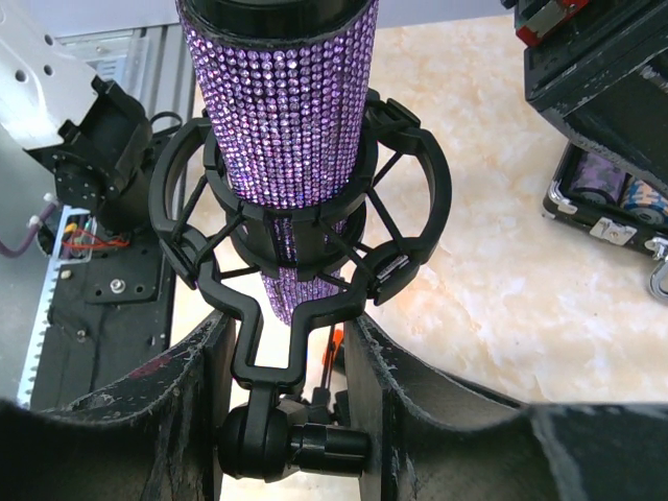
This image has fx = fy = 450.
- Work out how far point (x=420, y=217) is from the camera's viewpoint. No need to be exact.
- ~45 cm
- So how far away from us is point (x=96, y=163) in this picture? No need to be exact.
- ~33 cm
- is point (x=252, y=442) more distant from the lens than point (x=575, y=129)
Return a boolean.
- false
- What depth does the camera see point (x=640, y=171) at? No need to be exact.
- ~15 cm
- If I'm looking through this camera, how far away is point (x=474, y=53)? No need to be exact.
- ~55 cm
